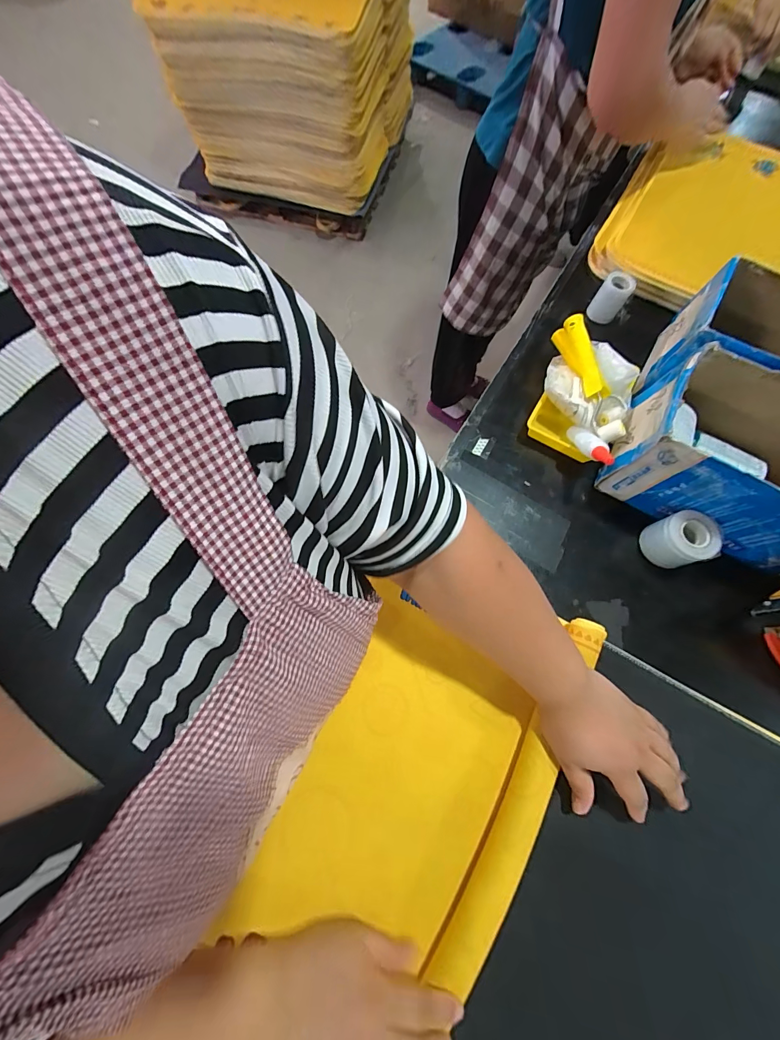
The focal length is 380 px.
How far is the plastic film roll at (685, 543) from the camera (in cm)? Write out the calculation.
Edge pixels: (639, 549), (720, 529)
Real size ≈ 11.6 cm
Apparent size = √((720 − 639)² + (549 − 529)²) = 83 px
Depth = focal length × real size / apparent size = 380 × 11.6 / 83 = 53.1 cm
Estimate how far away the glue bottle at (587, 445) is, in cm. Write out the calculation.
Edge pixels: (569, 427), (611, 464)
Real size ≈ 7.9 cm
Apparent size = √((611 − 569)² + (464 − 427)²) = 56 px
Depth = focal length × real size / apparent size = 380 × 7.9 / 56 = 53.6 cm
